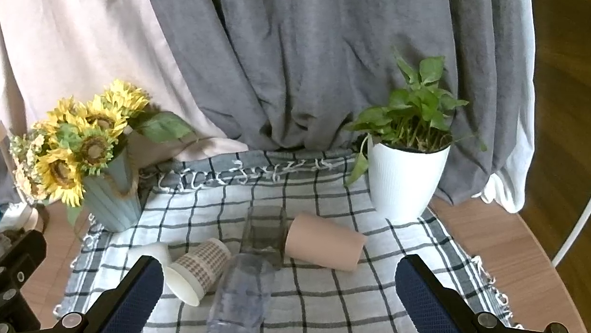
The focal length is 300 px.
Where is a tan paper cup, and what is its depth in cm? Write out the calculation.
Location: (315, 239)
Endpoints: (289, 231), (360, 255)
Size in pixels = √((360 − 289)² + (255 − 231)²) = 75 px
True size ≈ 10.6 cm
Distance = focal length × true size / size in pixels = 300 × 10.6 / 75 = 42.4 cm
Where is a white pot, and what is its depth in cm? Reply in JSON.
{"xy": [403, 179], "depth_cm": 42.1}
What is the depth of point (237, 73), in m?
0.497
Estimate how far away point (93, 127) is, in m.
0.379
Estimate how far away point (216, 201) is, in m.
0.579
